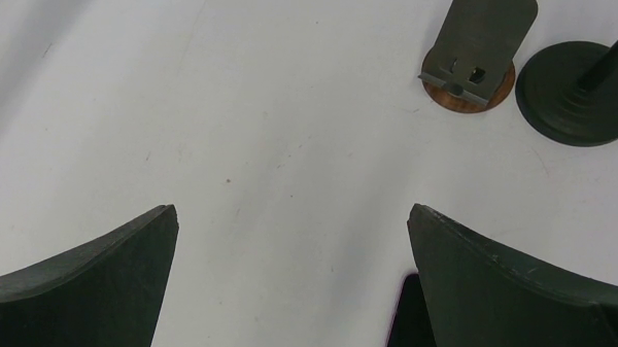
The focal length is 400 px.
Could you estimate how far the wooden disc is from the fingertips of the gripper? 327 millimetres
